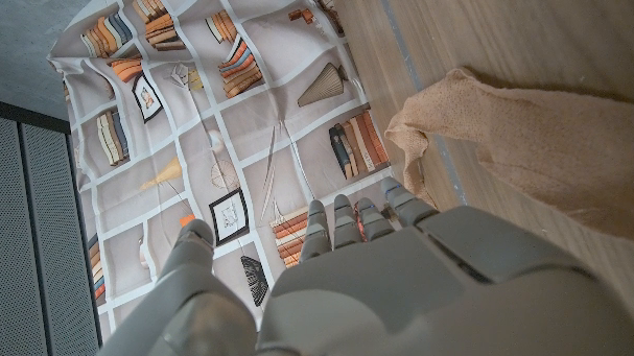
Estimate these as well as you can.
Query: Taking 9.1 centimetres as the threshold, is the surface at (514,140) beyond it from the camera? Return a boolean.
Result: true
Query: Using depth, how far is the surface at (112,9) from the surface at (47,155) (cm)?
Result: 94.3 centimetres
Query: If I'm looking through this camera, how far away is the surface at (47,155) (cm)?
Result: 116.3 centimetres
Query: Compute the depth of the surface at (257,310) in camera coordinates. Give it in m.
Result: 0.533 metres
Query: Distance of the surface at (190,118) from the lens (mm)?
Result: 607 millimetres
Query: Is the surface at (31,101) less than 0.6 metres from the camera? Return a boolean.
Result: false
